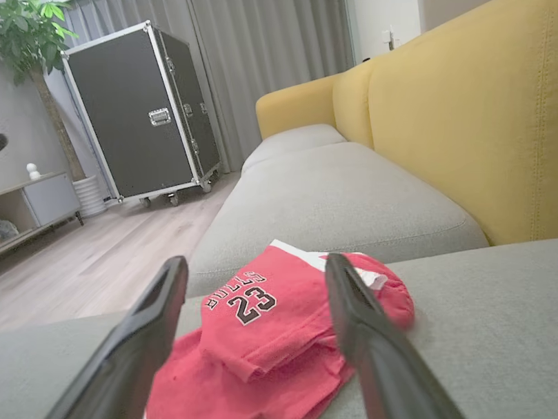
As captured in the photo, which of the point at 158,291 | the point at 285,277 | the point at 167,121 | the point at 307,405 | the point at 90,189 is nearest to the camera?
the point at 158,291

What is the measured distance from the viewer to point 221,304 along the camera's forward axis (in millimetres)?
281

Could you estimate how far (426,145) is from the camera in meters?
0.88

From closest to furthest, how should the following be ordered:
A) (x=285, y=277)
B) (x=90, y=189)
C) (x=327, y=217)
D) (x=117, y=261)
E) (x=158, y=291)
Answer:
(x=158, y=291) < (x=285, y=277) < (x=327, y=217) < (x=117, y=261) < (x=90, y=189)

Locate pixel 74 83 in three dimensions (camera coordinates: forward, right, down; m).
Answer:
(2.432, -1.491, -0.917)

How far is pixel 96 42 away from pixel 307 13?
6.185ft

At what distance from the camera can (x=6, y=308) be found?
1.50m

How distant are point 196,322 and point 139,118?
2454 mm

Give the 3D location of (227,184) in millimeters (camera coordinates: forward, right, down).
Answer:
(3019, -454, -217)

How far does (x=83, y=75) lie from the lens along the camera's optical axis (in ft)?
7.91

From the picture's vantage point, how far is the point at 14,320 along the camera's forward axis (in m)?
1.34

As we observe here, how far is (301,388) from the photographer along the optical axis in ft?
0.77

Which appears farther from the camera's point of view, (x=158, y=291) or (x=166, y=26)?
(x=166, y=26)

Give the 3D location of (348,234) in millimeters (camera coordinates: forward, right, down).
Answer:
(618, 124, 45)

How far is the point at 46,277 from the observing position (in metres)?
1.79

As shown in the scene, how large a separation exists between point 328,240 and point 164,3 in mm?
3524

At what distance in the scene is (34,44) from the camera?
2.69 metres

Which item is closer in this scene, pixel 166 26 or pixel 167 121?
pixel 167 121

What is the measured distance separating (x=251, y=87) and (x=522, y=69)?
317.4 centimetres

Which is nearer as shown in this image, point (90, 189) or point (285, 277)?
point (285, 277)

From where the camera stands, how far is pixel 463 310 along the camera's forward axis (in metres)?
0.31

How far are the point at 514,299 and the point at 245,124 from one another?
134.17 inches

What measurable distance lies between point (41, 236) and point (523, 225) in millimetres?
3345
